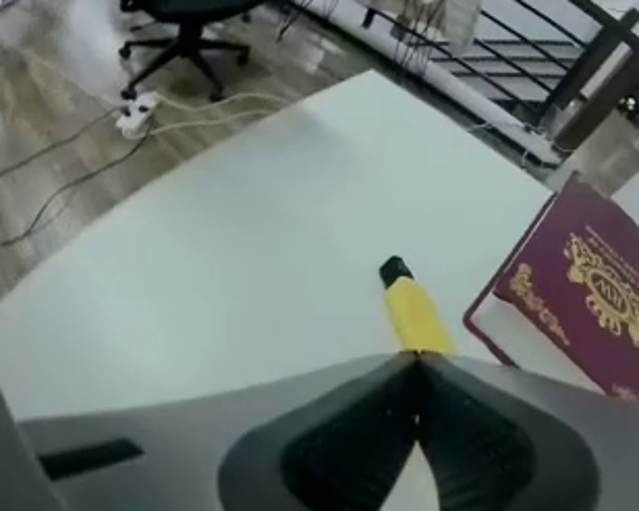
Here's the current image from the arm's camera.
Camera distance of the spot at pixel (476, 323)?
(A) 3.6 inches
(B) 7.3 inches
B
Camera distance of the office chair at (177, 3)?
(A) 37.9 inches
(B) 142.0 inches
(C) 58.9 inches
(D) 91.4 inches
A
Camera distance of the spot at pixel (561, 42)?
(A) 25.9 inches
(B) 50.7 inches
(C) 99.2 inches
B
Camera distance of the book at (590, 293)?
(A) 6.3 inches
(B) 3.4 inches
A
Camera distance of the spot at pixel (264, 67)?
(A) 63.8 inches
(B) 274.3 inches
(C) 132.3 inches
A
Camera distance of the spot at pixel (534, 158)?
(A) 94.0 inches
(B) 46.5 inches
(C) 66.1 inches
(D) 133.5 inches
C
